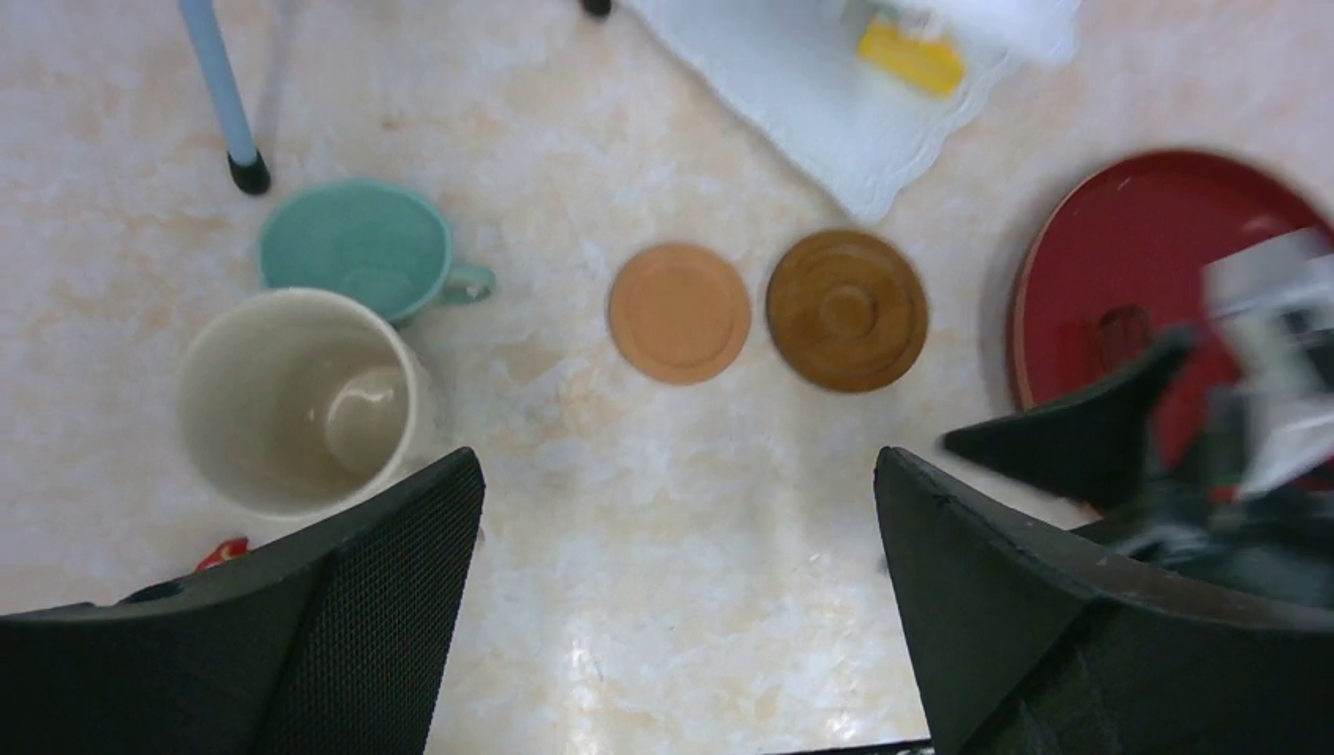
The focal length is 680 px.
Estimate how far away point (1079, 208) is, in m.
0.485
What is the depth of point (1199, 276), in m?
0.495
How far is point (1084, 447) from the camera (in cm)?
31.3
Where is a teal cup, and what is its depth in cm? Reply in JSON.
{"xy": [354, 236], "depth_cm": 38.1}
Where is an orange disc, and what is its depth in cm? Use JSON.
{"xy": [678, 310], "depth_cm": 42.8}
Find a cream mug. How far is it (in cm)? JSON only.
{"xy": [307, 409], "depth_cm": 36.0}
